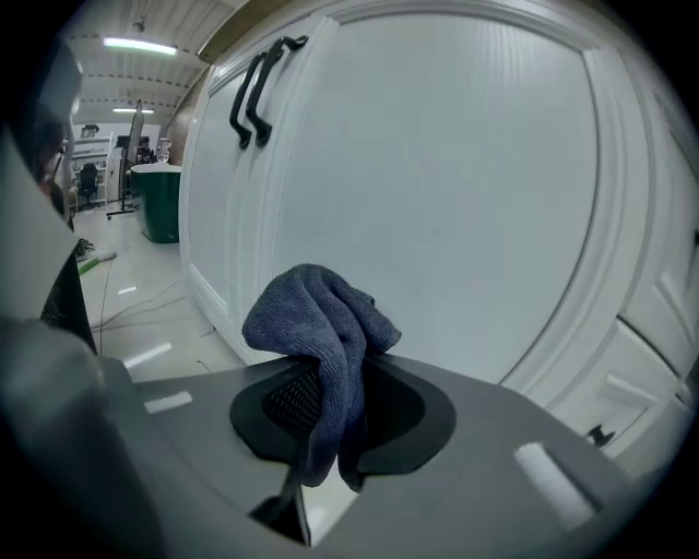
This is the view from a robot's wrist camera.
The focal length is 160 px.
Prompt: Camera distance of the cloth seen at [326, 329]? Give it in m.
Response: 0.086 m

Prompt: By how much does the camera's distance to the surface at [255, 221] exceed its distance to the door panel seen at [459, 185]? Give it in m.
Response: 0.065 m

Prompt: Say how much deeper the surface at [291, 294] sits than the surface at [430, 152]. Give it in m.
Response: 0.031 m

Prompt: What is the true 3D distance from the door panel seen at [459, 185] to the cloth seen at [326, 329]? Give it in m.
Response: 0.098 m

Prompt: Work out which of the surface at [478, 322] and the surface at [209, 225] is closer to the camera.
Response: the surface at [478, 322]

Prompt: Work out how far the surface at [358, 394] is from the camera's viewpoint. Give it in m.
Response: 0.088 m

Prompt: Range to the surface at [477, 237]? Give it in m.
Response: 0.064 m

